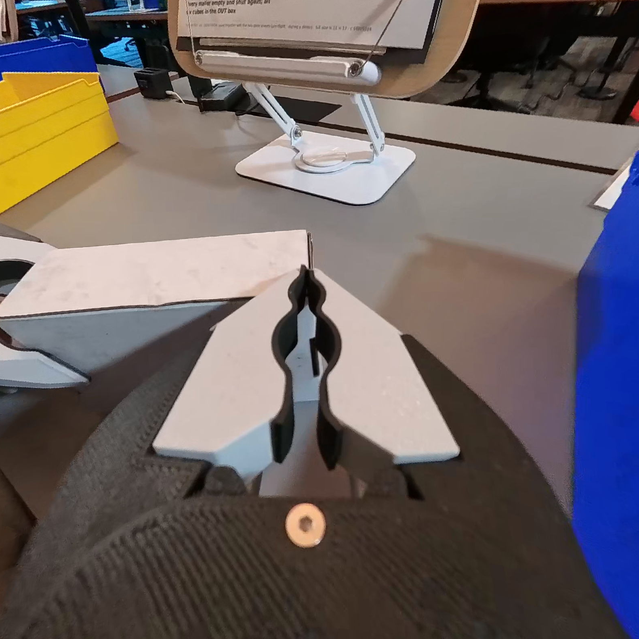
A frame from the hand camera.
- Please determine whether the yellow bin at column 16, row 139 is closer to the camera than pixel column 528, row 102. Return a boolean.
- True
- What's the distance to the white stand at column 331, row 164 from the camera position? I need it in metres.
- The white stand at column 331, row 164 sits about 0.434 m away.
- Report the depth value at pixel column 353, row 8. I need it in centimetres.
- Approximately 25.7 cm.
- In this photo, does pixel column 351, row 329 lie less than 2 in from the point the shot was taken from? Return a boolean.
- False
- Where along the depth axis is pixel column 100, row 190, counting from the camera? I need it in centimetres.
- 44.3 cm or so.
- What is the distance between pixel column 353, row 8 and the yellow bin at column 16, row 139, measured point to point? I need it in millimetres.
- It comes to 455 mm.
